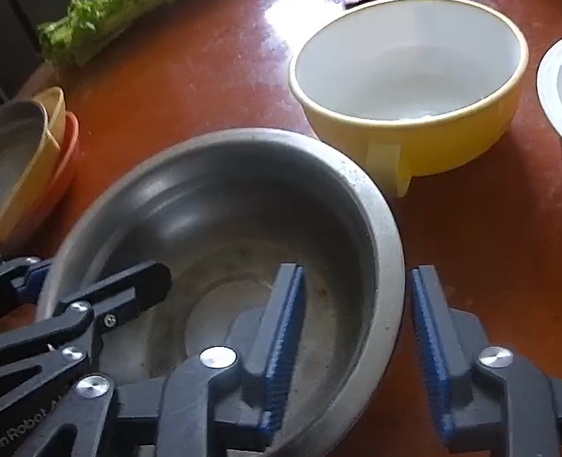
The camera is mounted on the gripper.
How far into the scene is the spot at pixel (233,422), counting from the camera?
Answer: Depth: 7.7 cm.
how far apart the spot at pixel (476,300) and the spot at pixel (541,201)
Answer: About 5.7 cm.
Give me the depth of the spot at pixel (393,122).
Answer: Maybe 14.6 cm.
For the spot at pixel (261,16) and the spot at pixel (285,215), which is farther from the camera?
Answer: The farther one is the spot at pixel (261,16).
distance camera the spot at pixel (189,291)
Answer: 18.9 cm or so.
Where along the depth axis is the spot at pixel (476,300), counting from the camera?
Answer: Maybe 14.8 cm.
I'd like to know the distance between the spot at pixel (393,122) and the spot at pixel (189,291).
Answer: They're about 11.4 cm apart.
